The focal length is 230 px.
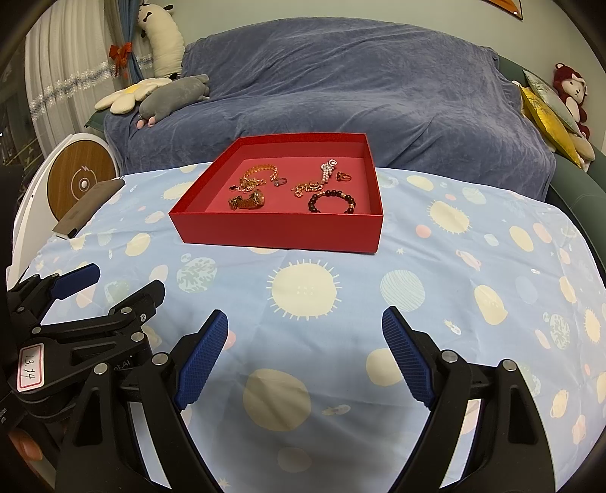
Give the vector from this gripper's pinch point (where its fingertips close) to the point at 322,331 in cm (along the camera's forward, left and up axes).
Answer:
(5.8, -1.6, -3.5)

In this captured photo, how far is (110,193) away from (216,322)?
544 millimetres

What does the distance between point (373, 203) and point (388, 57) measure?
43.20 inches

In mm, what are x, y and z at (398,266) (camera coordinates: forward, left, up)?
(228, -99, -21)

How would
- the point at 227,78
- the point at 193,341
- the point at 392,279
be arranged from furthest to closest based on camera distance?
the point at 227,78
the point at 392,279
the point at 193,341

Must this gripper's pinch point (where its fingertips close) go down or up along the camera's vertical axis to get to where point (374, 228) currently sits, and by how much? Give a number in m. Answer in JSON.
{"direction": "up", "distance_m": 0.054}

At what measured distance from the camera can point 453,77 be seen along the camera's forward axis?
0.778m

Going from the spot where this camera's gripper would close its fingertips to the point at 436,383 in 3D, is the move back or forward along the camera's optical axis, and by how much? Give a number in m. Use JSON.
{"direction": "back", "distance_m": 0.068}

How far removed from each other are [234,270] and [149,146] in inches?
40.80

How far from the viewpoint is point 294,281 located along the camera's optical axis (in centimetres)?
22.4

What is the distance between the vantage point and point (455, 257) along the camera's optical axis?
22.5cm

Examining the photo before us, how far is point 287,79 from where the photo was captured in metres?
0.944

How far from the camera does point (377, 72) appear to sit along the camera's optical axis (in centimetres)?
84.8

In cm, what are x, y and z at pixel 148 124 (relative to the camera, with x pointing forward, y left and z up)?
(86.3, 77.5, 60.7)

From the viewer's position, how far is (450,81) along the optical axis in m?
0.782

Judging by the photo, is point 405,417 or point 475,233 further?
point 475,233

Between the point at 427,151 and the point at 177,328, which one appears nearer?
the point at 177,328

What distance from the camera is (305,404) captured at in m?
0.143

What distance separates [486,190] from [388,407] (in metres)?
0.405

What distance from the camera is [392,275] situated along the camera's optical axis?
22.1 cm

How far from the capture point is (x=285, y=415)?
0.452 feet

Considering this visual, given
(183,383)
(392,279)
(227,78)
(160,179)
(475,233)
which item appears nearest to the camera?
(183,383)

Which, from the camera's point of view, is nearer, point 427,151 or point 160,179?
point 160,179

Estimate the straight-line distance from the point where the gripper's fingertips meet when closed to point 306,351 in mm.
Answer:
67

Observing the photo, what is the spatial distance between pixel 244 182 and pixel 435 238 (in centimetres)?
29.0

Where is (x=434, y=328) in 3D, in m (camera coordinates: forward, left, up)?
(0.176, -0.118, -0.073)

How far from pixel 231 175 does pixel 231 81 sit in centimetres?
110.3
